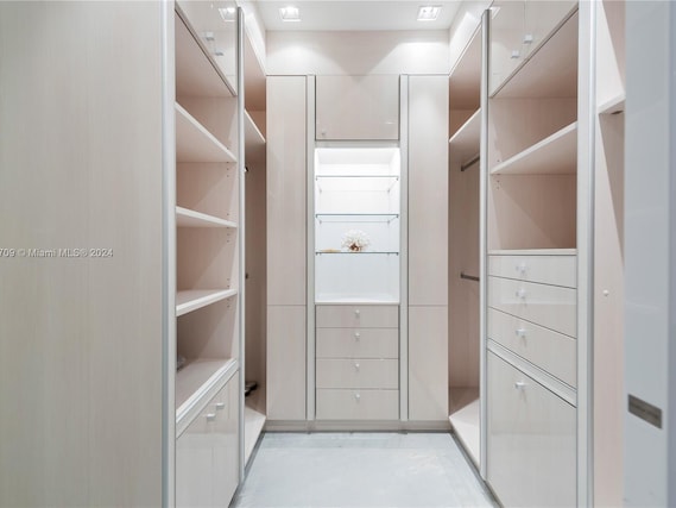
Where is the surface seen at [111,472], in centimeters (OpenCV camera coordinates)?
(-63, 61, 114)

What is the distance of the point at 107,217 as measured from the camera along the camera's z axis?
3.72 ft

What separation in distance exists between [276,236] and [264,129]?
3.33 ft

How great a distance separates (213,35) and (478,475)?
2.45m

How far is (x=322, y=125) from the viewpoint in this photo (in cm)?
267

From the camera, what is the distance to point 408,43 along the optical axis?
2.67m

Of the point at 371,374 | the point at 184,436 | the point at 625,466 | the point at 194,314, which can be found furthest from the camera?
the point at 371,374

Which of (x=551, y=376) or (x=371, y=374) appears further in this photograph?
(x=371, y=374)

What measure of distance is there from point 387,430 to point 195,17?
8.23 feet

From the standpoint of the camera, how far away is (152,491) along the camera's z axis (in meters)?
1.15

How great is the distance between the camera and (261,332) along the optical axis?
10.8 feet

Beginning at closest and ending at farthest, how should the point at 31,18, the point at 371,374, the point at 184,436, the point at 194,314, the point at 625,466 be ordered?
the point at 625,466 → the point at 31,18 → the point at 184,436 → the point at 194,314 → the point at 371,374

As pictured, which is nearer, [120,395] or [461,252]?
[120,395]

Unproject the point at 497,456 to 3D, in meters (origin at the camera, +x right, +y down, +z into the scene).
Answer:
(0.74, 0.94, 1.88)

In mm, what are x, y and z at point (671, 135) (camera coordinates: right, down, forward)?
(311, -111, 376)

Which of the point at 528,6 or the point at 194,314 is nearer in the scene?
the point at 528,6

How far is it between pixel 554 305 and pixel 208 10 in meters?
1.64

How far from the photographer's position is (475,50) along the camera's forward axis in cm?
222

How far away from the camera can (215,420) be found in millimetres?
1604

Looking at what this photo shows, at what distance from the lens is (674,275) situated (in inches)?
14.8

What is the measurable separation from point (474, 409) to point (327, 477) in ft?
3.88

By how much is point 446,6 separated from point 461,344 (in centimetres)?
237

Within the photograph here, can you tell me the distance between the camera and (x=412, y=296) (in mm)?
2649
